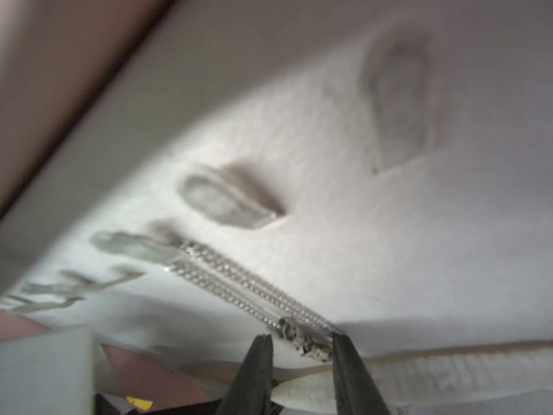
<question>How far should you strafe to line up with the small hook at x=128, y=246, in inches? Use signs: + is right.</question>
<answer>-1.9</answer>
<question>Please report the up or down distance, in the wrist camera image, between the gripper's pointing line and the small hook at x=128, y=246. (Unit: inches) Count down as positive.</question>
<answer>-1.9</answer>
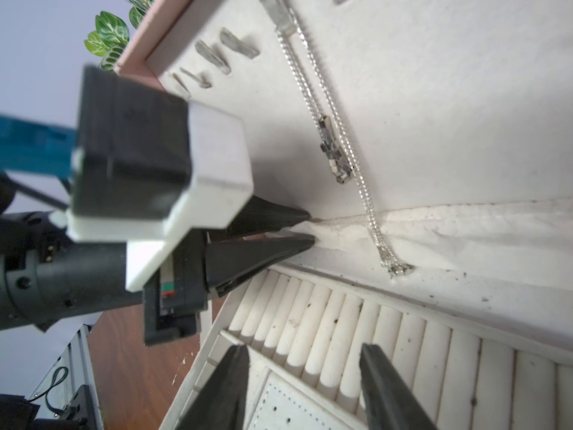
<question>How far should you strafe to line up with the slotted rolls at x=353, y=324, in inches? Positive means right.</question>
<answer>1.7</answer>
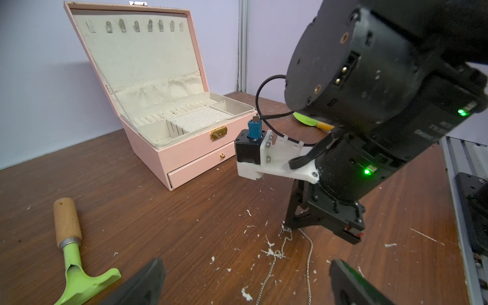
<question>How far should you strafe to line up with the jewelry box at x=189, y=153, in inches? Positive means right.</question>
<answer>-4.0</answer>
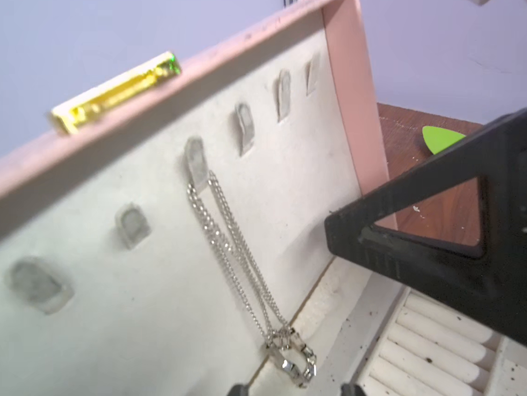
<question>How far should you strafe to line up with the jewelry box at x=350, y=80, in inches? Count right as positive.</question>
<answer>1.3</answer>
